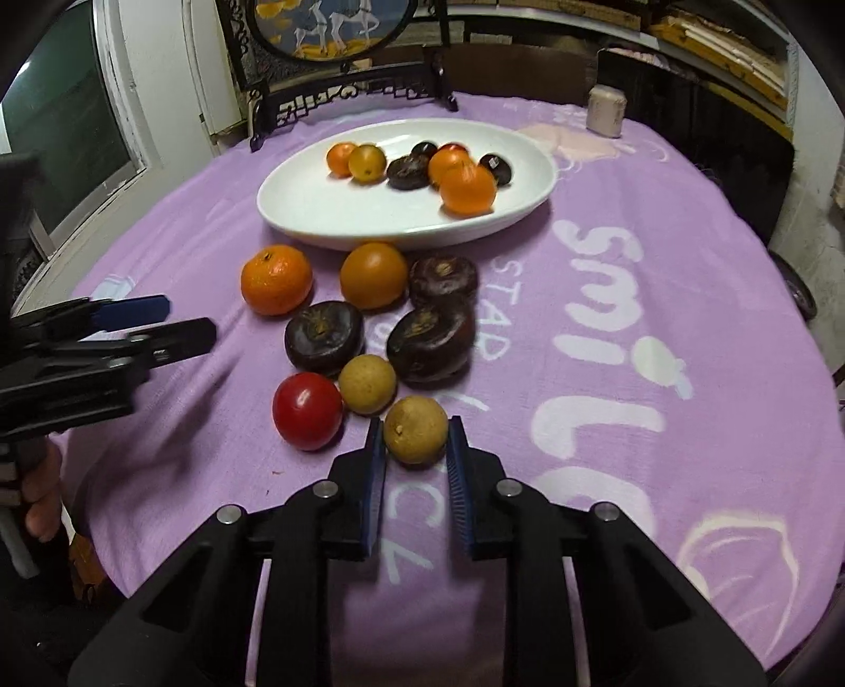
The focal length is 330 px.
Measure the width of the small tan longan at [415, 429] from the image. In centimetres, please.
2.3 cm
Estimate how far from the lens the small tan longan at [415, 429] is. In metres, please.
0.107 m
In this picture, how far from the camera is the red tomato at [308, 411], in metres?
0.119 m
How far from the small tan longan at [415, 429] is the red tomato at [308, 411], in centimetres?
4.3 cm
